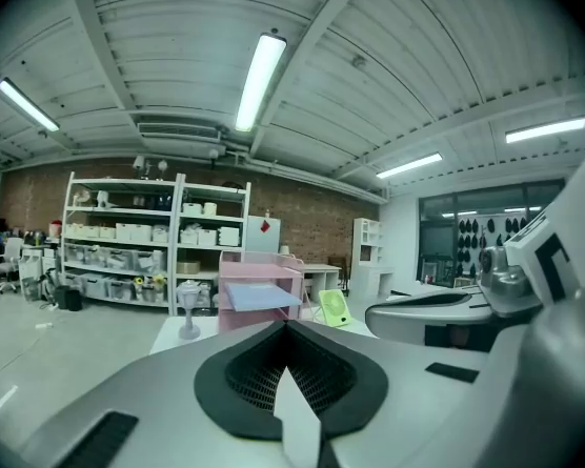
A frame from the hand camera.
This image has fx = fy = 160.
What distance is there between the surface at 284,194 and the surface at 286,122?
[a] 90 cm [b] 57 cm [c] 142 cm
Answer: c
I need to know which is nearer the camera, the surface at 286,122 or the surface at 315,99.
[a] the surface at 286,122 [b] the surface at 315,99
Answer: b
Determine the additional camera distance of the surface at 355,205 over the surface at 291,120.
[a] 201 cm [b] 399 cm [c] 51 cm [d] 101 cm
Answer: a
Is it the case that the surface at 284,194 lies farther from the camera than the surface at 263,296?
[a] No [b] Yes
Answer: b
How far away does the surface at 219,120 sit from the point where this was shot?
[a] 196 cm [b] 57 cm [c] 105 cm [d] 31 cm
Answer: a
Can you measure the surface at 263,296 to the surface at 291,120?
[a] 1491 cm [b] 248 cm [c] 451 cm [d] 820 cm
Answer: b
